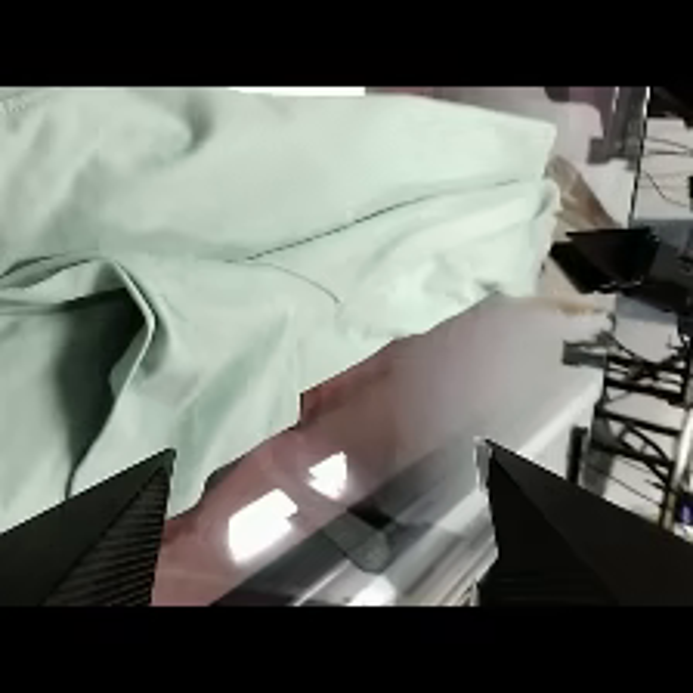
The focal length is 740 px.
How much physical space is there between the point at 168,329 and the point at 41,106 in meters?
0.110

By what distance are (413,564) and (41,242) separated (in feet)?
1.725

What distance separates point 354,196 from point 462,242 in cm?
18.7

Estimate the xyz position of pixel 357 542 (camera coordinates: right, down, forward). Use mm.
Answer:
(28, 151, 608)

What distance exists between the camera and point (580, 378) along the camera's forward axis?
1.155 metres

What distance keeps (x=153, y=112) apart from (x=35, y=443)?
0.151 metres

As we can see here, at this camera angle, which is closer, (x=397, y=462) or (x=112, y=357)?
(x=112, y=357)

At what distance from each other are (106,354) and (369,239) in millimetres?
233

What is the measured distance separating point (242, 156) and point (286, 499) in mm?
232

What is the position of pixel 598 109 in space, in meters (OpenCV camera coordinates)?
(0.341, -0.308, 0.918)

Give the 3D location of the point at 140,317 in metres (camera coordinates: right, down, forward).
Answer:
(-0.085, -0.019, 0.346)

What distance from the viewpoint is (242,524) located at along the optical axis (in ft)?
1.513

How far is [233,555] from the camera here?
1.509 ft

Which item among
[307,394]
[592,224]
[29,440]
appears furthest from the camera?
[592,224]

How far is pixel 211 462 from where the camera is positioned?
15.96 inches

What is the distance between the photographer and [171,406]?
1.237 feet

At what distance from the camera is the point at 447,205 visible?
602 mm

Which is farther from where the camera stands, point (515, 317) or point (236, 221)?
point (515, 317)

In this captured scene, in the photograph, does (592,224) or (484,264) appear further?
(592,224)

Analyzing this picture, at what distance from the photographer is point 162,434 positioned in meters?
0.376

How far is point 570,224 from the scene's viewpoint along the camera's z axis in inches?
36.79

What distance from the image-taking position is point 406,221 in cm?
55.2

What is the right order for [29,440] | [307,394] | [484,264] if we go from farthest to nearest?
[484,264]
[307,394]
[29,440]
